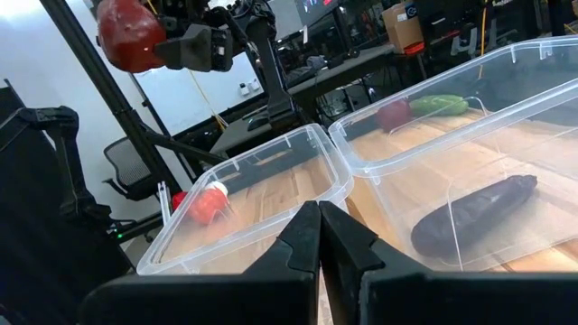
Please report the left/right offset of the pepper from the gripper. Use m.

0.196 left

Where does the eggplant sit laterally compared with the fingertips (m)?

0.134 right

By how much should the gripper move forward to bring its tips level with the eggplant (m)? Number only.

0.111

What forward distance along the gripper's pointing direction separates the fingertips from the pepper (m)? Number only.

0.258

